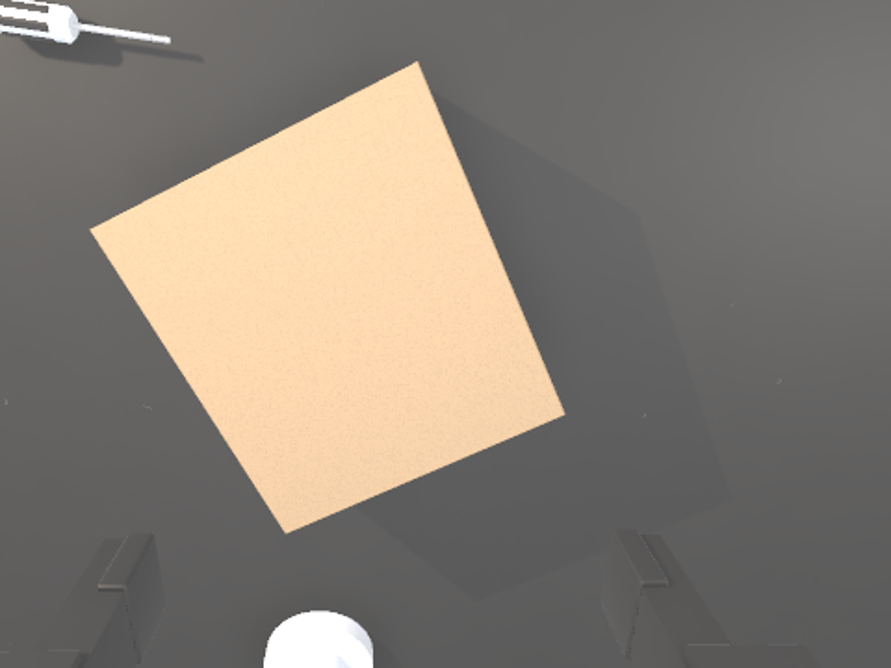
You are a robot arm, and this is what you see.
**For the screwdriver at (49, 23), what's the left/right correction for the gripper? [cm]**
I'd say 18 centimetres left.

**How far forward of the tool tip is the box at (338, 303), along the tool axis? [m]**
0.20 metres forward.

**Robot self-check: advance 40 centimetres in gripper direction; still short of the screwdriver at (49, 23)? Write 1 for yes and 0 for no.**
0

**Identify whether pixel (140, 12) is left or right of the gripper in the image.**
It's left for pixel (140, 12).

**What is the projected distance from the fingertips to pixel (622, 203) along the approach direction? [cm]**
Approximately 29 centimetres.

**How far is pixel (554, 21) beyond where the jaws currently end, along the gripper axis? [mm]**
Pixel (554, 21) is 290 millimetres ahead.

